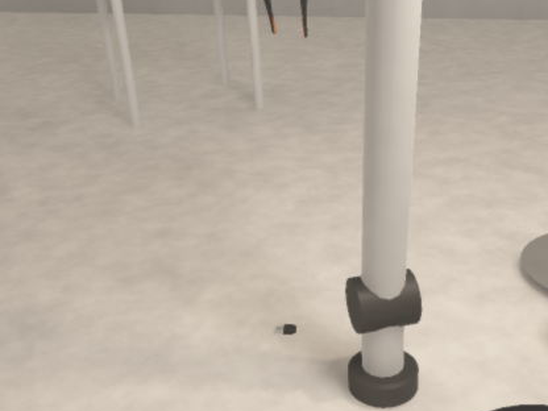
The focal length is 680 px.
1. how far is point (369, 266) from point (470, 123) in real life
1.22 m
2. I want to know how far point (470, 123) is from the camera.
1.85 m
3. Judge whether point (369, 266) lies more than 1.6 m away from the camera. Yes or no?
No
4. Work out how far point (495, 337) is from point (526, 199).
0.51 m
5. Q: distance between point (94, 246) and point (183, 179)?
0.35 m
6. Can you tell how far point (183, 179) is from the camera?
1.59 m
